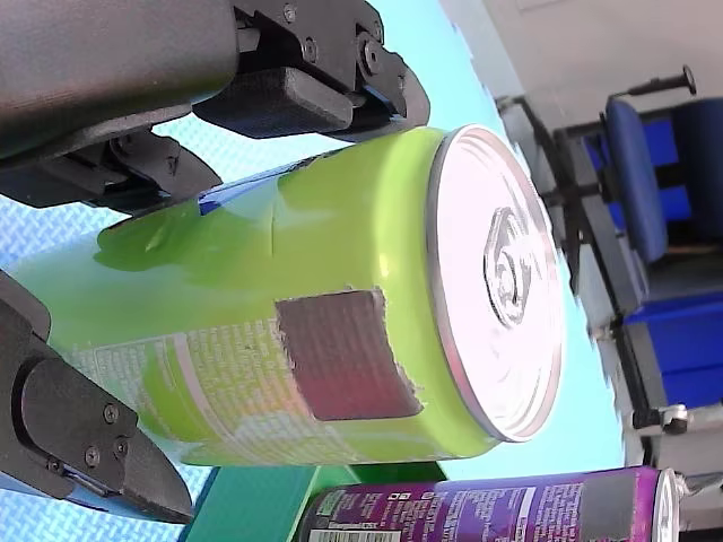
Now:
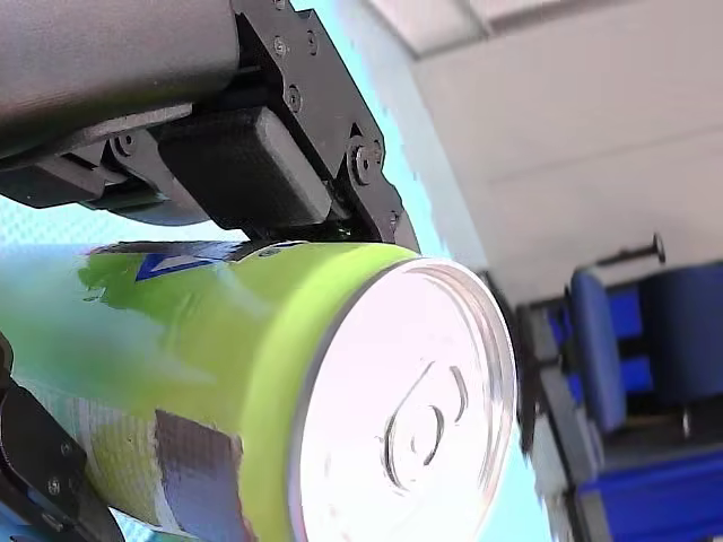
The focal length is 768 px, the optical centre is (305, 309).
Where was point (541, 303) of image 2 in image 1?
[578, 129]
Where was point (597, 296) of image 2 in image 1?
[632, 124]
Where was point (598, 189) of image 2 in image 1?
[625, 22]
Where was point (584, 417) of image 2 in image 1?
[627, 245]
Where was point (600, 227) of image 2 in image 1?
[630, 59]
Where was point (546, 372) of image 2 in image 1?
[587, 199]
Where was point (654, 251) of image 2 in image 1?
[685, 83]
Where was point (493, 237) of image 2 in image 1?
[526, 67]
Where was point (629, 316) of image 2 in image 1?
[665, 146]
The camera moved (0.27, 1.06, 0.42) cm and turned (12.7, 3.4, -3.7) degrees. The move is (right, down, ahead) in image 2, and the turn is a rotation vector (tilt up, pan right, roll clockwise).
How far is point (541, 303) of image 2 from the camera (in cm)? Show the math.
In image 1: (578, 129)
Lens distortion: too large to triangulate
Estimated depth ≈ 241.4 cm
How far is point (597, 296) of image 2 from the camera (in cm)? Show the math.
In image 1: (632, 124)
Lens distortion: too large to triangulate
Estimated depth ≈ 202.5 cm
